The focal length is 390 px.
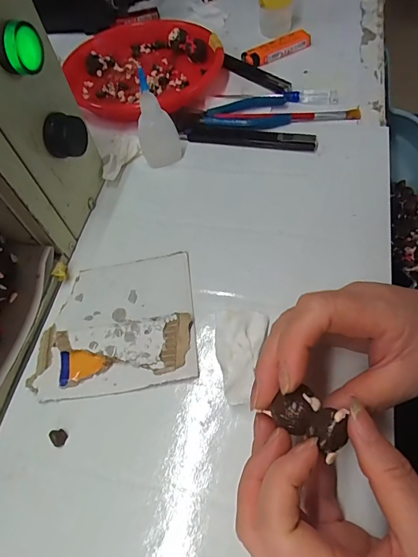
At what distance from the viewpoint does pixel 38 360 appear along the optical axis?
284 millimetres

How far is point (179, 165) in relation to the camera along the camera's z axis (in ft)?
1.227

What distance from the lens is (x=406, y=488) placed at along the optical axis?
0.554 feet

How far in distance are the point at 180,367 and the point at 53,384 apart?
0.296 ft

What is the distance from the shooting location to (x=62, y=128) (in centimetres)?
28.0

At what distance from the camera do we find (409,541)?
0.527 feet

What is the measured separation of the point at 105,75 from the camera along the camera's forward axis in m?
0.458

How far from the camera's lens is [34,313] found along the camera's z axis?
0.294 metres

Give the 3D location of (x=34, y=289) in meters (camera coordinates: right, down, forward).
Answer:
(-0.132, 0.008, 0.297)

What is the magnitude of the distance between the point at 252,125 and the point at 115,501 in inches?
12.90

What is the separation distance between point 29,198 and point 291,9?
14.60 inches

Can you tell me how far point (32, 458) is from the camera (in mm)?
254

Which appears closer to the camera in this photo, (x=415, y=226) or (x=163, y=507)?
(x=163, y=507)

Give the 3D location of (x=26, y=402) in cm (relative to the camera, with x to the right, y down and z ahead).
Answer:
(-12.6, 8.5, 27.0)

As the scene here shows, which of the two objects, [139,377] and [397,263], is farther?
[397,263]

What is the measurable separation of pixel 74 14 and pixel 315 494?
0.583 m

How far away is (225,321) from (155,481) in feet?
0.369

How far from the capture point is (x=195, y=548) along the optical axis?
0.724 feet

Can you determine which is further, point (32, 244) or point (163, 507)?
point (32, 244)

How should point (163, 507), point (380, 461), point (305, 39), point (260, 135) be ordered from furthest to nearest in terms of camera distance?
point (305, 39) → point (260, 135) → point (163, 507) → point (380, 461)

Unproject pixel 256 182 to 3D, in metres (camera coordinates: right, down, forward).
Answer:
(0.043, -0.086, 0.352)

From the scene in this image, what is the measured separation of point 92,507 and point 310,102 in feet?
1.311

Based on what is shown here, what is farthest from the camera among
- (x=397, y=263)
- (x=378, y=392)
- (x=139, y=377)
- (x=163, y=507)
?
(x=397, y=263)
